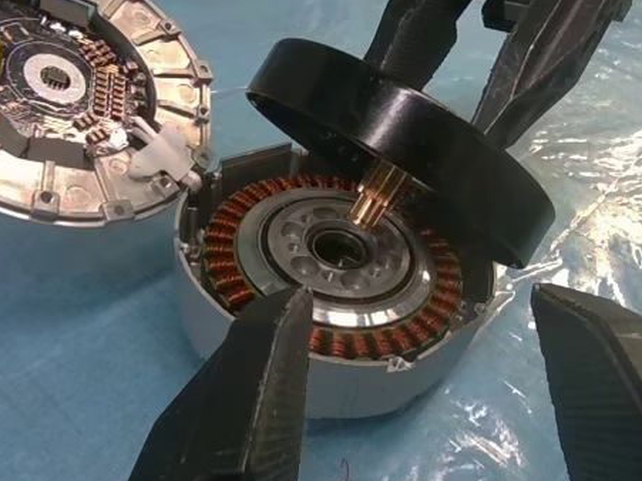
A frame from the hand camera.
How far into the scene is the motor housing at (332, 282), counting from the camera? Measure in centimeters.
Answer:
15 cm
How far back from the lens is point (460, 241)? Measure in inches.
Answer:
7 in
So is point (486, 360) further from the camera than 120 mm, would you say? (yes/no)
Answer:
Yes
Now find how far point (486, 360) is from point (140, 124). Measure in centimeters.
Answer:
13 cm
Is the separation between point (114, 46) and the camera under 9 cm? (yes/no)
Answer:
No
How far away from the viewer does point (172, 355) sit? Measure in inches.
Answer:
7 in
